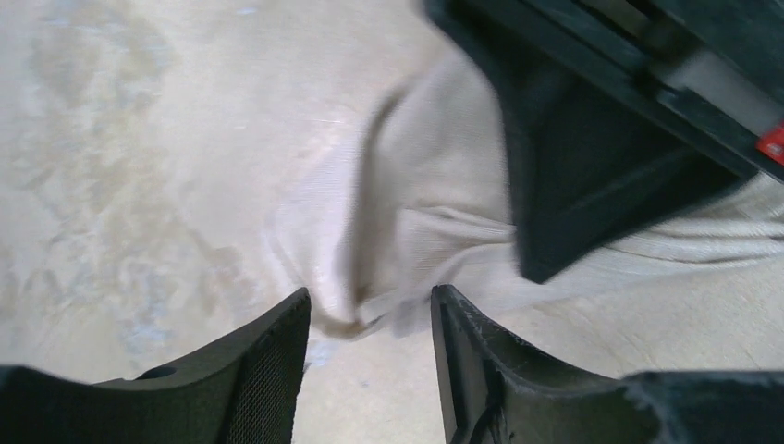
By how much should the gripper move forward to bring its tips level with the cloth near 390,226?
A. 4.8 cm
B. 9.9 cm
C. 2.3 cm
A

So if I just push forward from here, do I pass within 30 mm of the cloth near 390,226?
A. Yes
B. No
A

